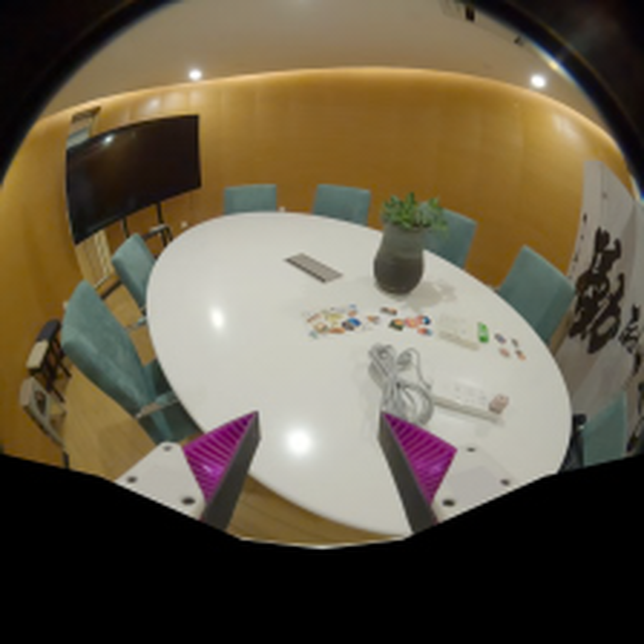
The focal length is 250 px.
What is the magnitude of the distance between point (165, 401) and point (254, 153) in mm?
3448

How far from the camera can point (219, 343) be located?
73.0 cm

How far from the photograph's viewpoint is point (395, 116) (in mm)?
2222

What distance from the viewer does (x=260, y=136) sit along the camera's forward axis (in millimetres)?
2712

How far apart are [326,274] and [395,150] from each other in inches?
101.49

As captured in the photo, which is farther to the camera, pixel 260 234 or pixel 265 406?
pixel 260 234

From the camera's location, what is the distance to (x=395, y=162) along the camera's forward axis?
103.16 inches

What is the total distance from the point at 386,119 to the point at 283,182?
1701 millimetres

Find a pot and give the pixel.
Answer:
[401,265]

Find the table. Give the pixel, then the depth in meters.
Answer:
(245,346), 0.726 meters

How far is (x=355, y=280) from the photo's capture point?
1.05m

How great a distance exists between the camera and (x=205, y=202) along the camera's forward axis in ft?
10.48

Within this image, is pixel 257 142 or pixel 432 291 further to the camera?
pixel 257 142

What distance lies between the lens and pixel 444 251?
161.4 centimetres

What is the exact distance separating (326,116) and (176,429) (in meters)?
3.62

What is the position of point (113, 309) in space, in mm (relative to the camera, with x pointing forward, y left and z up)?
(2092, 2365, 136)

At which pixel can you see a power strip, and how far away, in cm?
(475, 398), 55.2 cm

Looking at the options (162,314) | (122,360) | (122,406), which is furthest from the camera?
(162,314)

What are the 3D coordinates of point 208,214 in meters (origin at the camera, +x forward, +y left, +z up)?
(3.318, 1.740, 1.634)

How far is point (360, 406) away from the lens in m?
0.58

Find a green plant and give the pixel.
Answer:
[418, 214]
